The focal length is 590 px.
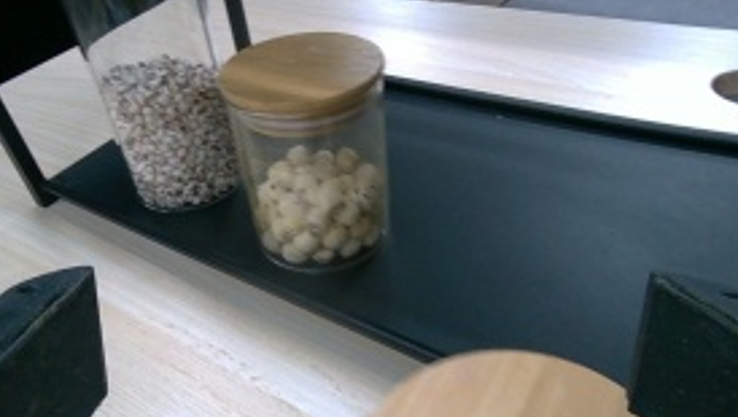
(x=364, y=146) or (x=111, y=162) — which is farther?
(x=111, y=162)

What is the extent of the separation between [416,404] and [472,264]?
0.161 m

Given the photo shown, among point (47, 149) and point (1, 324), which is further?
point (47, 149)

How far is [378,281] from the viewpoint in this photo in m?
0.284

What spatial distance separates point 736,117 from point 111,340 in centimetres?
38.8

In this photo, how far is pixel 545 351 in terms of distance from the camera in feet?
0.810

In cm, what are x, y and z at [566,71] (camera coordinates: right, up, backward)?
(14.5, 10.1, -46.0)

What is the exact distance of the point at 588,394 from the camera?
135 mm

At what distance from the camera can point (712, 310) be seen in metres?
0.083

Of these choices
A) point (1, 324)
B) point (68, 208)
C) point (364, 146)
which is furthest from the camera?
point (68, 208)

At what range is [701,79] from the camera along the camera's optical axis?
0.435 metres

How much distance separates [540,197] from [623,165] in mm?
56

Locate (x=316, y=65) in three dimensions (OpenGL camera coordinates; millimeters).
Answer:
(-23, 60, -252)

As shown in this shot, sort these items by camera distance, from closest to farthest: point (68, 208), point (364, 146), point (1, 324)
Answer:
point (1, 324) → point (364, 146) → point (68, 208)

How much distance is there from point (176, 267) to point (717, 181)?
11.46 inches

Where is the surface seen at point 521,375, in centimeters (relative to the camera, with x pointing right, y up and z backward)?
(3.6, -4.0, -14.0)

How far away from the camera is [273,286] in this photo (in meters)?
0.276

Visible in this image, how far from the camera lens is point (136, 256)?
0.315 metres

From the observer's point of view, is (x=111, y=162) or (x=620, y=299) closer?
(x=620, y=299)

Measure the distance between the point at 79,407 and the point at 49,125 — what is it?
44.5 cm

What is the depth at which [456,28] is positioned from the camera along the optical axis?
548 mm

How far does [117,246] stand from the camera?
325mm

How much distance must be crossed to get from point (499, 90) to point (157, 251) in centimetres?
27.0
